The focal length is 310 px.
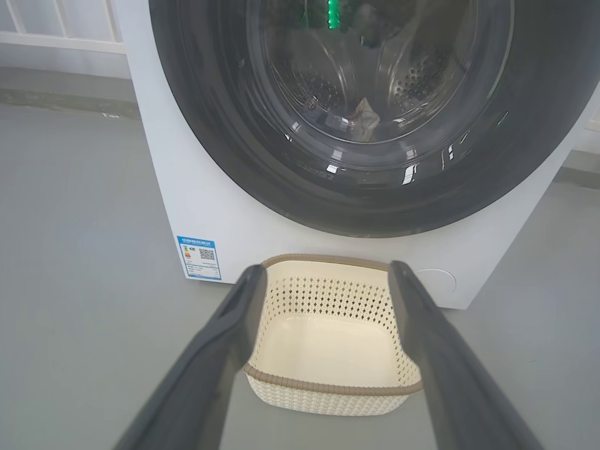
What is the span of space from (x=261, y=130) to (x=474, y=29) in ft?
0.899

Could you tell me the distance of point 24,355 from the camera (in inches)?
19.76

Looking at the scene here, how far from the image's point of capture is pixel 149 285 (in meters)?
0.621

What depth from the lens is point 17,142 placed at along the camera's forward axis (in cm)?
88.0

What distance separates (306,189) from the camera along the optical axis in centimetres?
40.9

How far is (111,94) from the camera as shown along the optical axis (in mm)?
1054

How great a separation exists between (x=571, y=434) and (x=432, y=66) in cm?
59.1

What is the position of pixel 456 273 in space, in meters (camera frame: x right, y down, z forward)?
(0.278, 0.088, 0.514)

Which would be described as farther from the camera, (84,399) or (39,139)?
(39,139)

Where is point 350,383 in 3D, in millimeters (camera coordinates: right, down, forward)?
(81, 254, 480)

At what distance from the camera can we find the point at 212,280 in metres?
0.607

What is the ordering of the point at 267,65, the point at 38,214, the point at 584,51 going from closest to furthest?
1. the point at 584,51
2. the point at 267,65
3. the point at 38,214

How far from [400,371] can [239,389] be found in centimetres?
25.5

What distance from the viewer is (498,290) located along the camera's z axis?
2.124ft

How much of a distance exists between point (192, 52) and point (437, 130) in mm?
306

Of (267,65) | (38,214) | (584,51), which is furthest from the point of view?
(38,214)

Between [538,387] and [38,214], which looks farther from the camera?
[38,214]

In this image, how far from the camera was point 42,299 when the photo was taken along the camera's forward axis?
1.909ft

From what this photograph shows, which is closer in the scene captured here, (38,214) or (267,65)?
(267,65)

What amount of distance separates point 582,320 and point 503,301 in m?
0.179

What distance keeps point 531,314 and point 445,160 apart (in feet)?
1.553

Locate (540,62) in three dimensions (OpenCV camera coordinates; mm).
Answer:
(246, -168, 275)

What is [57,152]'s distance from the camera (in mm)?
868
